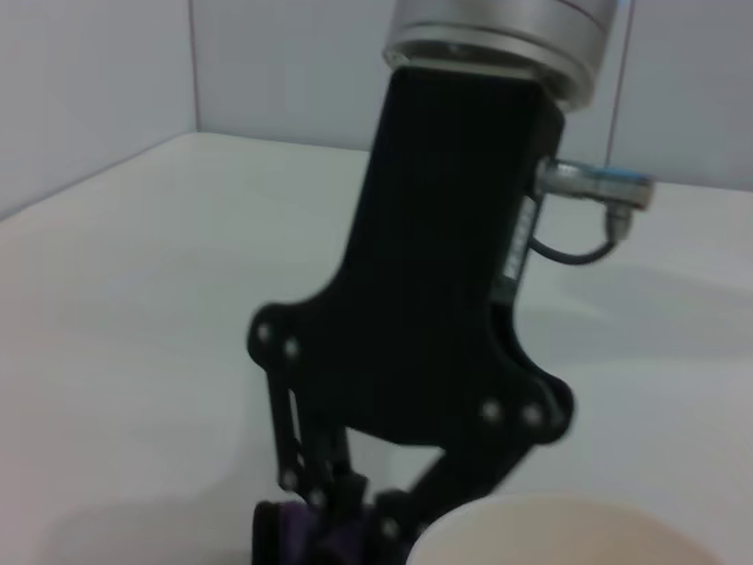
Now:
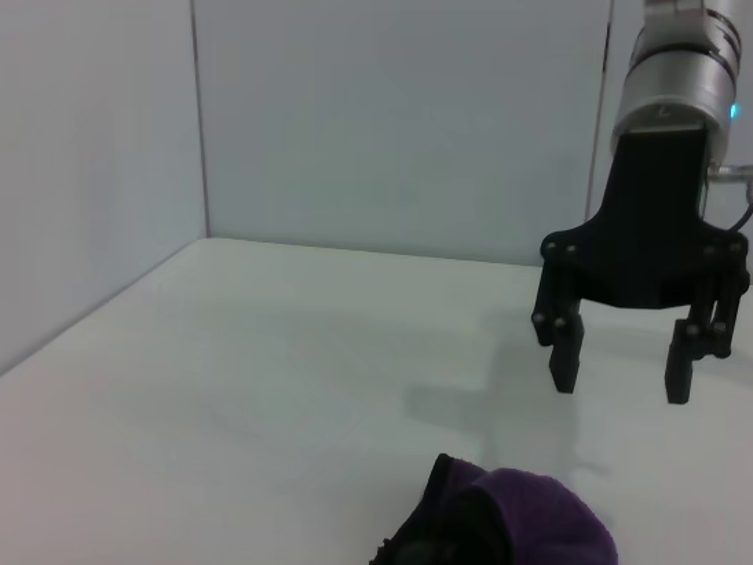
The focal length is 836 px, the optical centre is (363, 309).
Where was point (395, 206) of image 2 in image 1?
hidden
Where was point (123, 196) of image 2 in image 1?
[94, 66]
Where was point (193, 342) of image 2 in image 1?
[162, 227]
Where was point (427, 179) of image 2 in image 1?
hidden
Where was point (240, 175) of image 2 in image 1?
[232, 61]
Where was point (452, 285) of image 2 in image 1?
hidden
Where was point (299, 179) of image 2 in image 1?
[297, 67]
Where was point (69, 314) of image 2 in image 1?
[27, 192]
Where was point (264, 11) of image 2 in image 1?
out of view
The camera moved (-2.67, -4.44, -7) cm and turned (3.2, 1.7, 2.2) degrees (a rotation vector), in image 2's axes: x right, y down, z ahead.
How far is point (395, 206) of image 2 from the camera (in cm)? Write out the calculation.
Match in image 1: hidden, so can't triangulate
Estimated depth ≈ 85.6 cm
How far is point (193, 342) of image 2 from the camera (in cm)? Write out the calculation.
Match in image 1: (162, 227)
Lens distortion: small
With the camera's turn undone = (162, 227) rotated by (-3.2, -1.7, -2.2) degrees = (134, 282)
Disparity in y = 282 - 342 = -60 px
Pixels from centre = 282 - 309 = -27 px
Depth = (focal length * move down - pixels from centre * move ahead) / disparity = (836 * (-4.44) - (-27) * (-7)) / (-60) = (-3711.84 - 189) / (-60) = -3900.84 / (-60) = 65.0 cm
